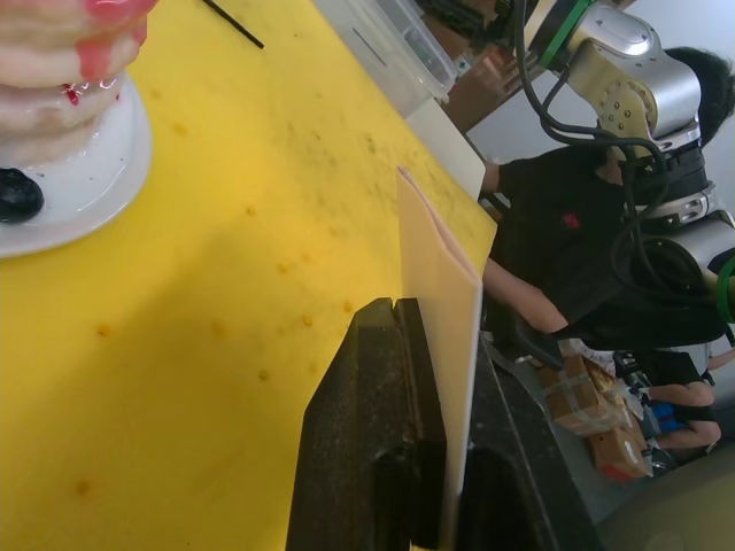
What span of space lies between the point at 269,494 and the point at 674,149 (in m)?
0.333

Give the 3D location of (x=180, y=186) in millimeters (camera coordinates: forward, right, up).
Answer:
(102, -42, 20)

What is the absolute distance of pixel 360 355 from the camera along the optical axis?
64mm

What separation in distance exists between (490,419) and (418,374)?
0.035 ft

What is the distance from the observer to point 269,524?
6.3 cm

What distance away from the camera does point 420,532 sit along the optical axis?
55 millimetres

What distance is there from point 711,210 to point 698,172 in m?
0.038

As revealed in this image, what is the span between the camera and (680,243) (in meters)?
0.323

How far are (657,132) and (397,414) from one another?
12.13 inches

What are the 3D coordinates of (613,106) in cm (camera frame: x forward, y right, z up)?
(28.6, 15.8, 10.8)

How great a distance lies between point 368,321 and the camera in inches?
2.91

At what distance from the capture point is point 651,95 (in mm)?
269

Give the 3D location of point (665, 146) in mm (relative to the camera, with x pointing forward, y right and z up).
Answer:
(291, 195, 84)

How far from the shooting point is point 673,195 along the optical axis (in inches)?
12.09

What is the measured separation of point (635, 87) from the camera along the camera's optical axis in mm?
272

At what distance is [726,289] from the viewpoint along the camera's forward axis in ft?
1.008

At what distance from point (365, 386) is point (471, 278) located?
2.0 centimetres
